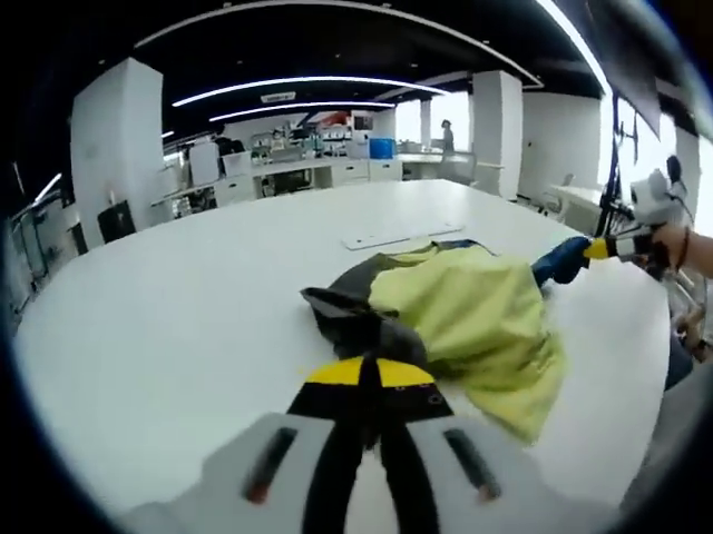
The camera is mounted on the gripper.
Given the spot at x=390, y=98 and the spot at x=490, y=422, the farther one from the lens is the spot at x=390, y=98.
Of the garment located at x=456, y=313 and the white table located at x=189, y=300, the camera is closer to the garment.
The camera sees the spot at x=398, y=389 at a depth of 9 centimetres.
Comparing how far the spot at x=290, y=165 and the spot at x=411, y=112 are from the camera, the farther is the spot at x=411, y=112.
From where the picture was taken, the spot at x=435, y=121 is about 538 centimetres away.
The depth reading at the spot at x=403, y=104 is 586 centimetres.
